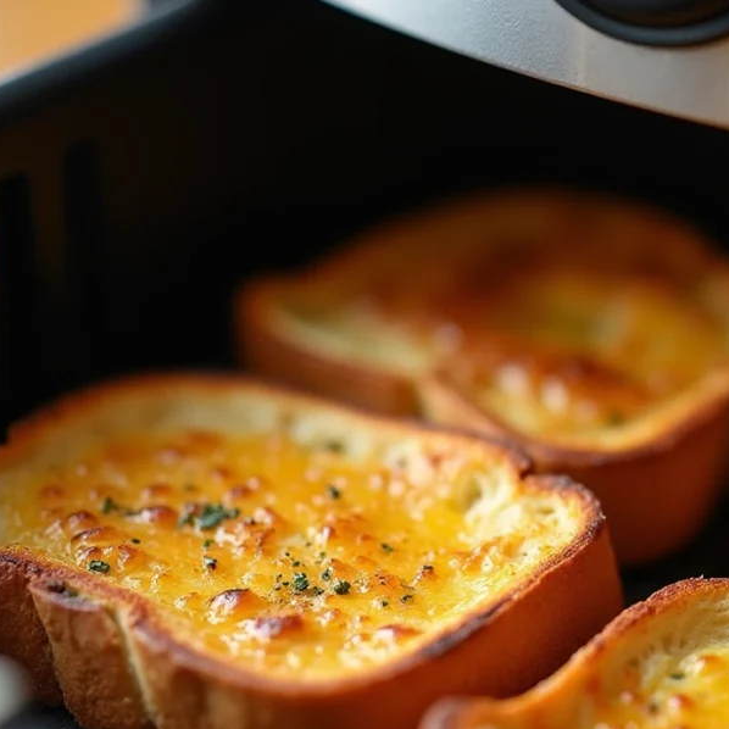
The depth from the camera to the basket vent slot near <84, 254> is 51.1 centimetres.
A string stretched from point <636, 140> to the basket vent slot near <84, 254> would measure 14.5 centimetres.
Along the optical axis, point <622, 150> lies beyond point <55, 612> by 16.5 centimetres.
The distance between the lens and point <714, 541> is 50.4 centimetres.
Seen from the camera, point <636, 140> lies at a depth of 58.7 centimetres.
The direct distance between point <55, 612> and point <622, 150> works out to 22.0 centimetres.
